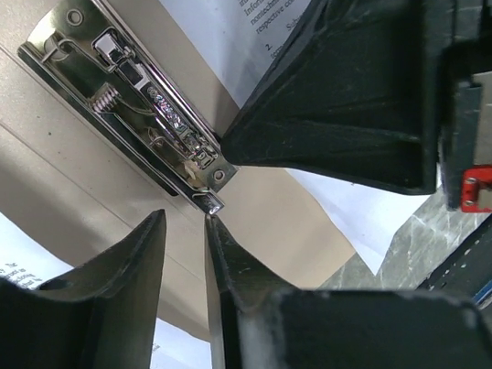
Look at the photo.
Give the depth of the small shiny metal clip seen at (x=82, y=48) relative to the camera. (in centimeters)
approx. 12.7 centimetres

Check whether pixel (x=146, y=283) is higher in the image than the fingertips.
no

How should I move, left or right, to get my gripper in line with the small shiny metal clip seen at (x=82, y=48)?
left

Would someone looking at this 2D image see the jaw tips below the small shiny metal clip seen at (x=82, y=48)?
yes

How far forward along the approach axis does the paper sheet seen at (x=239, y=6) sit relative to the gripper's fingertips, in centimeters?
approx. 6.0 centimetres

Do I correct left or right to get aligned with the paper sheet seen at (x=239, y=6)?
right

